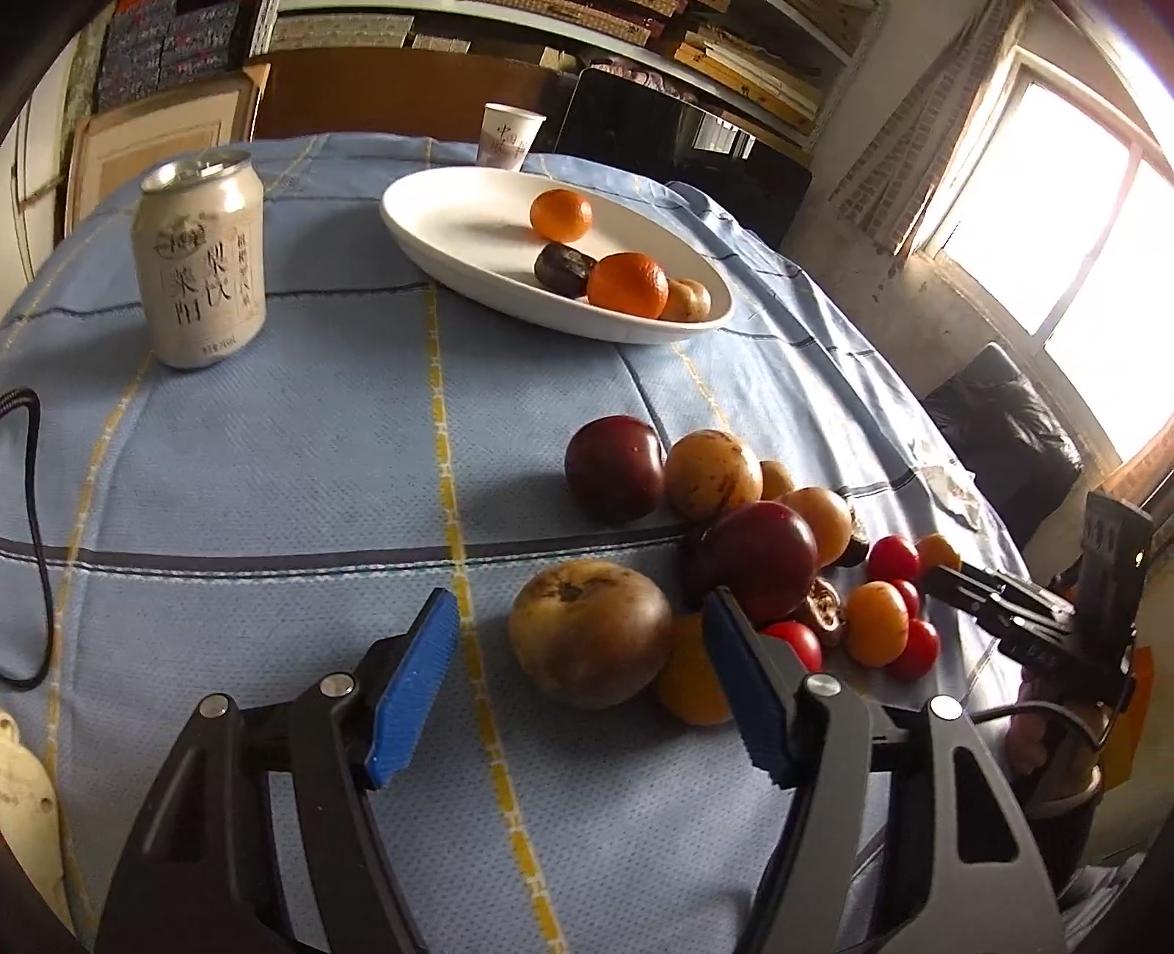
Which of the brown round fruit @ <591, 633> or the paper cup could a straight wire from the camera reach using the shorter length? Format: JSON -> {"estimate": "the brown round fruit"}
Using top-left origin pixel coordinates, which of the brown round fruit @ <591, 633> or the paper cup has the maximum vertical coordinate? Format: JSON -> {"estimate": "the brown round fruit"}
